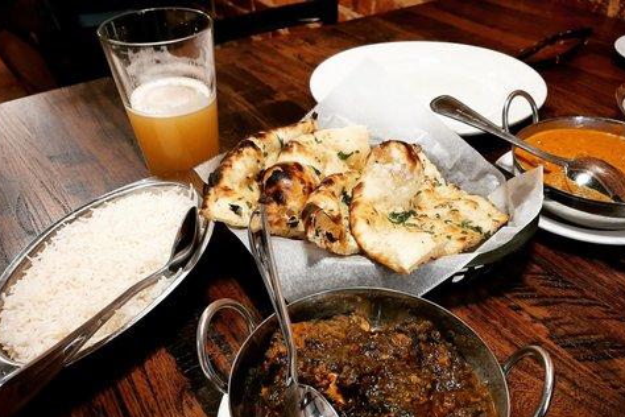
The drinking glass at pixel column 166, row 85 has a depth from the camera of 60 centimeters.
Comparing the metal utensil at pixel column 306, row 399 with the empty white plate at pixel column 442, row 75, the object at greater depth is the empty white plate.
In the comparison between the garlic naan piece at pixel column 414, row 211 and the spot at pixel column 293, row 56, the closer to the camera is the garlic naan piece at pixel column 414, row 211.
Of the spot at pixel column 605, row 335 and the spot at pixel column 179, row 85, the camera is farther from the spot at pixel column 179, row 85.
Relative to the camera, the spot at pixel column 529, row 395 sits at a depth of 42 centimeters.
